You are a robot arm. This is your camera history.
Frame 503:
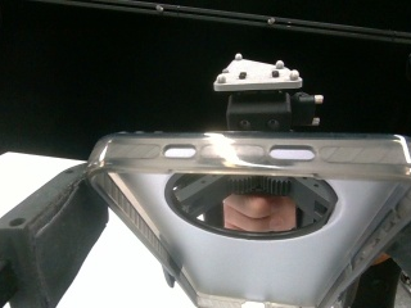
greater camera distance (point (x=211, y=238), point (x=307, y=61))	Point (x=307, y=61).
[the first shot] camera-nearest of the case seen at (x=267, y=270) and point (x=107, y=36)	The case seen at (x=267, y=270).
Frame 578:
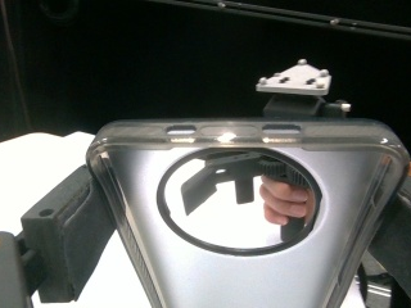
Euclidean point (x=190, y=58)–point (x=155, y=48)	0.172 metres.
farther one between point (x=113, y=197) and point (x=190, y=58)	Point (x=190, y=58).
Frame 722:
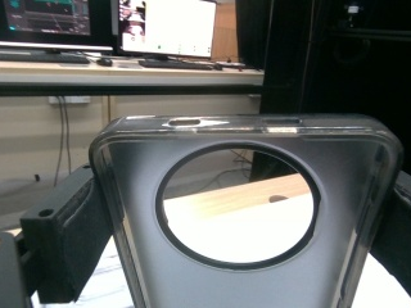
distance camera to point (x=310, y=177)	0.074 metres.
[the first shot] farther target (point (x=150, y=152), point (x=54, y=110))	Point (x=54, y=110).
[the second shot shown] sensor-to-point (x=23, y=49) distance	1.220 metres.
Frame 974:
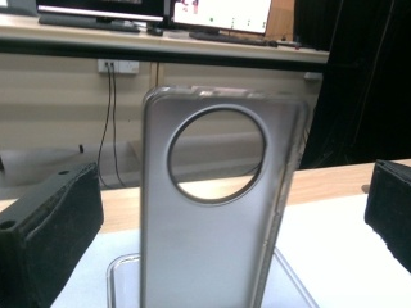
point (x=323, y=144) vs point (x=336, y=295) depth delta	1.235 metres.
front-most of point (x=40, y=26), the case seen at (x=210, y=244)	The case seen at (x=210, y=244).
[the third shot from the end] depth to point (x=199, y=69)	1.189 metres.
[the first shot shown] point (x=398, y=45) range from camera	1.022 metres.
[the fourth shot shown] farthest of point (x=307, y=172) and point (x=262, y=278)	Point (x=307, y=172).
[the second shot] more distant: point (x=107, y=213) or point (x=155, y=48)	Point (x=155, y=48).
